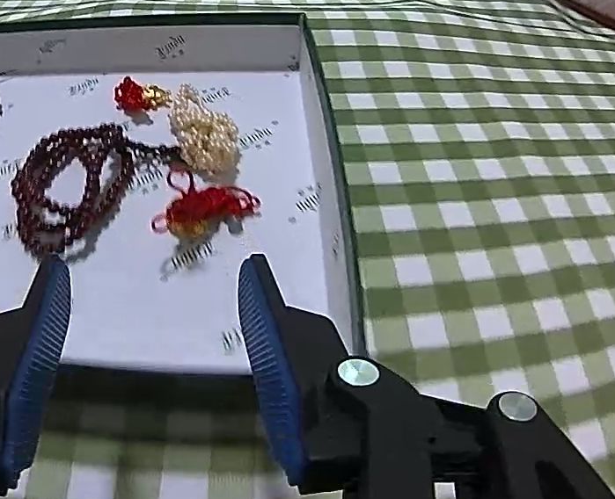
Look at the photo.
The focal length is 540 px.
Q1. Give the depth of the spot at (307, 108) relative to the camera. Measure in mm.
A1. 268 mm

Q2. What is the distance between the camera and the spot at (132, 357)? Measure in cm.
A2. 18.3 cm

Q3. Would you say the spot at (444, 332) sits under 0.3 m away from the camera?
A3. Yes

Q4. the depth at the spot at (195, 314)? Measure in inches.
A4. 7.8 in

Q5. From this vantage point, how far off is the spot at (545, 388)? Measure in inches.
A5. 7.5 in

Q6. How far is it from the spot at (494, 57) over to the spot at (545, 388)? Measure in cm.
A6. 23.1 cm

